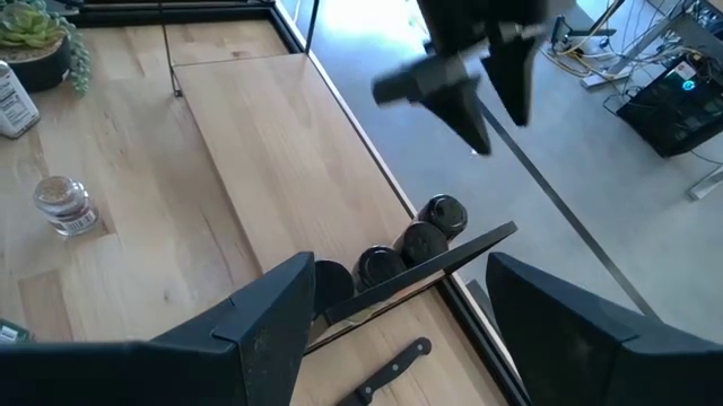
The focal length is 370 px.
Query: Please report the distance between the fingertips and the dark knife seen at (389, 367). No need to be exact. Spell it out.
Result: Thirty-four centimetres.
